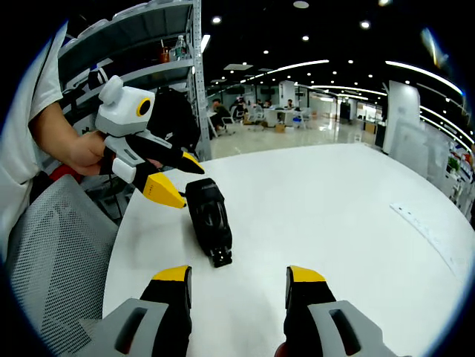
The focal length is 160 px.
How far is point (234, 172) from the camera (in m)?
0.453
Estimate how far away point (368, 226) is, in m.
0.212
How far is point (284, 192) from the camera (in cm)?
34.5
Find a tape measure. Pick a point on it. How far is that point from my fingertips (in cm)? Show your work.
Where the fingertips would meet: pixel (244, 259), depth ≈ 12.5 cm
Tape measure: pixel (208, 216), depth ≈ 19.9 cm
Ahead = object depth − fingertip depth = 19.9 − 12.5 = 7.4 cm
Right of the fingertips ≈ -4.4 cm
Down from the fingertips ≈ -2.6 cm
Total distance = √(ahead² + right² + down²) = √(7.4² + (-4.4)² + (-2.6)²) = 9.0 cm
